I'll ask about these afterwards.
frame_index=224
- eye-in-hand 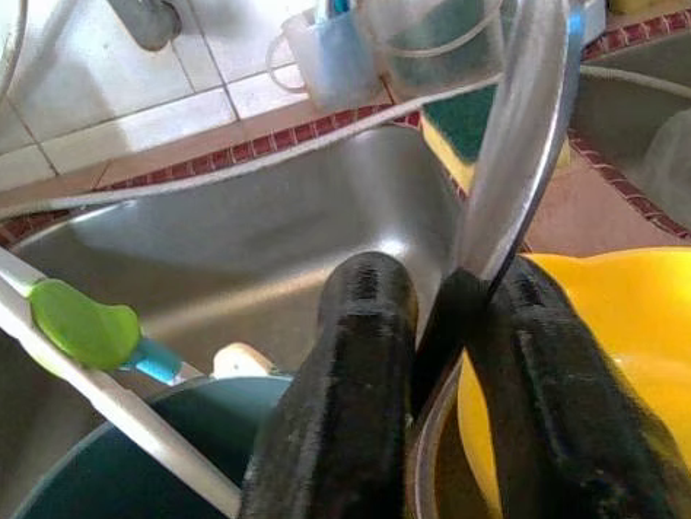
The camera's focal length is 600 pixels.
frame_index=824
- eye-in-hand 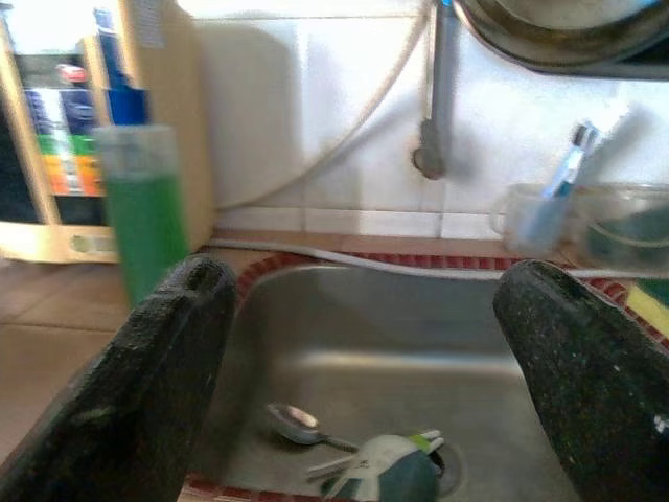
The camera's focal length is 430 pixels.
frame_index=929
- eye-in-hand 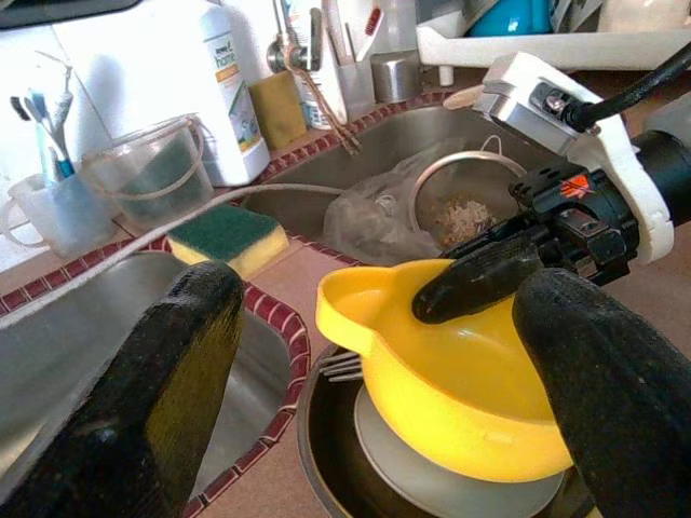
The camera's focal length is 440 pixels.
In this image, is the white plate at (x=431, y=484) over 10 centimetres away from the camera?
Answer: Yes
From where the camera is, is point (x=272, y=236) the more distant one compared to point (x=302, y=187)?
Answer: No
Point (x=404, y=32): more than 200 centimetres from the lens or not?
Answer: No
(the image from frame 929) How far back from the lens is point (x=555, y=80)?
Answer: 17.8 centimetres
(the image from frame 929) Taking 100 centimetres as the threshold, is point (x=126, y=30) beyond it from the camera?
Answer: No
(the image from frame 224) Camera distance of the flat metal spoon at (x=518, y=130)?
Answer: 7.8 centimetres
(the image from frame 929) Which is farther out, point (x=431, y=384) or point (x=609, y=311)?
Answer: Point (x=431, y=384)
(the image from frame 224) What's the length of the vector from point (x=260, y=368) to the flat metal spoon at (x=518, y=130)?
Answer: 9.6 centimetres
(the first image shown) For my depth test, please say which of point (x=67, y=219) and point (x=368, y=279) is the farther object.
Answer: Point (x=67, y=219)
